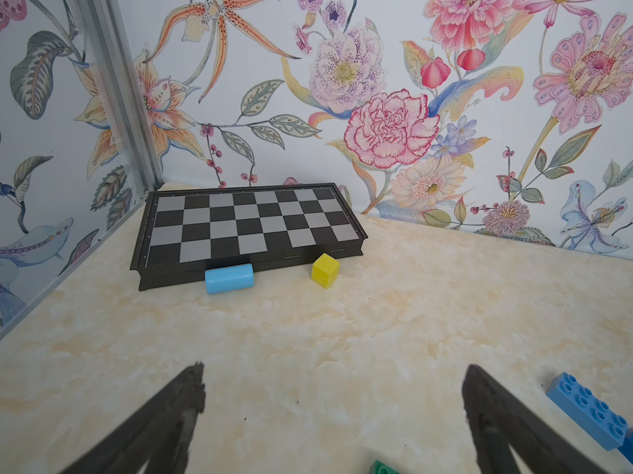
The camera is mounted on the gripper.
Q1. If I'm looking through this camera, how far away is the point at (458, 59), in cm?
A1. About 37.9 cm.

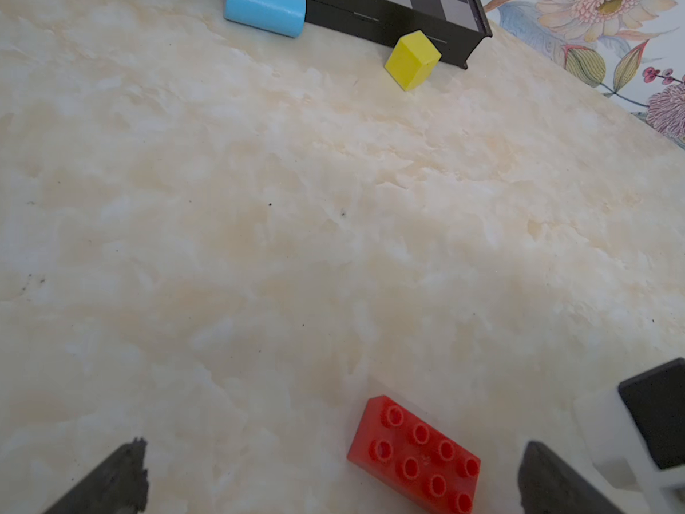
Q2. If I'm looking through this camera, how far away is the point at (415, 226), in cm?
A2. About 28.0 cm.

